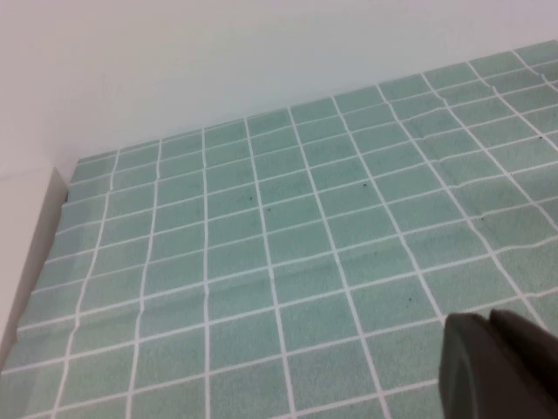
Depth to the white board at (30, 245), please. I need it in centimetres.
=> 48.1 centimetres
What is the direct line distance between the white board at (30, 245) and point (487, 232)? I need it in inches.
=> 15.2 inches
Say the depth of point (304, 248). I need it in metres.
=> 0.406 metres
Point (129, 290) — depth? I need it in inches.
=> 16.3 inches
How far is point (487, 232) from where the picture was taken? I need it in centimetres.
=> 37.7 centimetres
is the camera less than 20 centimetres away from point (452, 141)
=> nope
